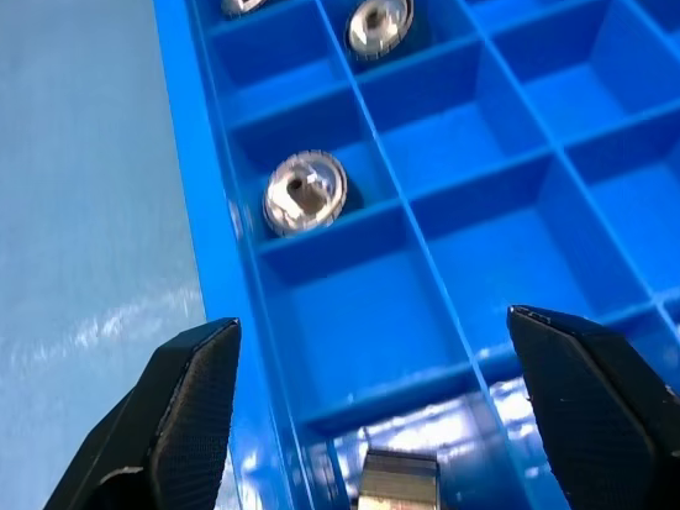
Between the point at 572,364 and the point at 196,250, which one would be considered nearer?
the point at 572,364

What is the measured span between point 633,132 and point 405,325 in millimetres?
99

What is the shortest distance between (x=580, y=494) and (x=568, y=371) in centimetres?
2.0

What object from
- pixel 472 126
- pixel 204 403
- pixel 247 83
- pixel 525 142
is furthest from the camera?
pixel 247 83

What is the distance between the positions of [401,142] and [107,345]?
0.490 ft

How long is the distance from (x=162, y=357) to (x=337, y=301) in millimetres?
99

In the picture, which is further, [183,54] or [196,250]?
[183,54]

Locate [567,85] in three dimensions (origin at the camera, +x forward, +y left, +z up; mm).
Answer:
(199, -93, 69)

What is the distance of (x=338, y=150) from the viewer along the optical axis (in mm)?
203

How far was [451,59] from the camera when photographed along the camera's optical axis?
18.3 cm

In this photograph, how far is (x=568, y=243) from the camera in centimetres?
16.5

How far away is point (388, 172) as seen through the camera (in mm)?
168

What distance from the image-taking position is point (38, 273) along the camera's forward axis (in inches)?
8.59

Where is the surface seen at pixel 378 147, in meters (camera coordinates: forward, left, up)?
(0.172, -0.013, 0.038)

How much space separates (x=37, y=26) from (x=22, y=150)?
10.2 cm

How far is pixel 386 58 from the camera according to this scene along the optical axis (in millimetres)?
201

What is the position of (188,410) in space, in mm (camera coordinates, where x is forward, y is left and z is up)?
(72, 23, -24)

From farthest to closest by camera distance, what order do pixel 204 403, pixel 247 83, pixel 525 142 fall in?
pixel 247 83 > pixel 525 142 > pixel 204 403

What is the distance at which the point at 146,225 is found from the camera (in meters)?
0.219

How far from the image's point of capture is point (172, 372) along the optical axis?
75mm

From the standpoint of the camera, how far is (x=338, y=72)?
0.678 feet

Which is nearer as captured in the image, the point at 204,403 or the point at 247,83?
the point at 204,403
